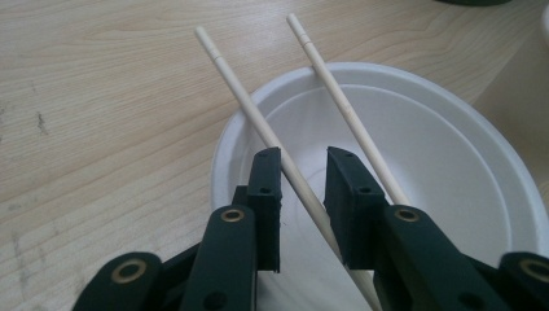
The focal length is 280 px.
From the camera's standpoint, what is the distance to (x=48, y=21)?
0.675ft

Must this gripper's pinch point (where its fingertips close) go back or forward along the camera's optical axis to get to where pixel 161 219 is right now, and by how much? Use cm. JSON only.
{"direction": "forward", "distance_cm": 3.0}

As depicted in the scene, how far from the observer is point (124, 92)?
0.180 metres

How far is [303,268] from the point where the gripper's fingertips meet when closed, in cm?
4.1

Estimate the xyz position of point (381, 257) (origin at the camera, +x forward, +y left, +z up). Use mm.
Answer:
(72, -27, -26)

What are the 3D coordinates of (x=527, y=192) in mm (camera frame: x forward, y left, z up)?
(114, -103, -15)

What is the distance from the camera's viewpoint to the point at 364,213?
0.075 meters

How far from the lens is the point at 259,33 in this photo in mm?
219

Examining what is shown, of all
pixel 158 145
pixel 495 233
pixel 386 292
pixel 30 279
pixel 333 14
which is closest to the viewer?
pixel 386 292

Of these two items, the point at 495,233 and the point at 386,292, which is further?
the point at 495,233

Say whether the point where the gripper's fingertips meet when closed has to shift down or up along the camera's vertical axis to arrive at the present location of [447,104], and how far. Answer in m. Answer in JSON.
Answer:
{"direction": "up", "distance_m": 0.032}

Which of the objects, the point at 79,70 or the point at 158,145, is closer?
the point at 158,145

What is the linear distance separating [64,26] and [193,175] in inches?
6.28

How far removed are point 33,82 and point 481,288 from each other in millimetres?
241

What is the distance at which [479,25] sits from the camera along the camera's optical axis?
0.250 m

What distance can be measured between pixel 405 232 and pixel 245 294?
0.126ft

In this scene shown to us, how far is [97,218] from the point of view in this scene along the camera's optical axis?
0.141 m

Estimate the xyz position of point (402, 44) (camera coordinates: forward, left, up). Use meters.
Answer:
(0.228, -0.104, 0.090)

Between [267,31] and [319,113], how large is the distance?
107 mm

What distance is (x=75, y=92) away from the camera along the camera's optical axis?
0.177 meters

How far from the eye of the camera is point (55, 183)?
5.81 inches

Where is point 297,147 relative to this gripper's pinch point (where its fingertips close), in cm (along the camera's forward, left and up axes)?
(4.0, -0.3, 1.2)

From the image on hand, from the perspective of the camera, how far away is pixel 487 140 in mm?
128

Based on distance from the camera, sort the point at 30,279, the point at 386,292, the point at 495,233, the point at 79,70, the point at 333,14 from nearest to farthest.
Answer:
the point at 386,292 < the point at 495,233 < the point at 30,279 < the point at 79,70 < the point at 333,14

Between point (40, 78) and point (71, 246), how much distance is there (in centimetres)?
11.8

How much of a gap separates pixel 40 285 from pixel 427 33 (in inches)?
12.13

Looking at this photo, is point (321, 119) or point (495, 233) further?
point (321, 119)
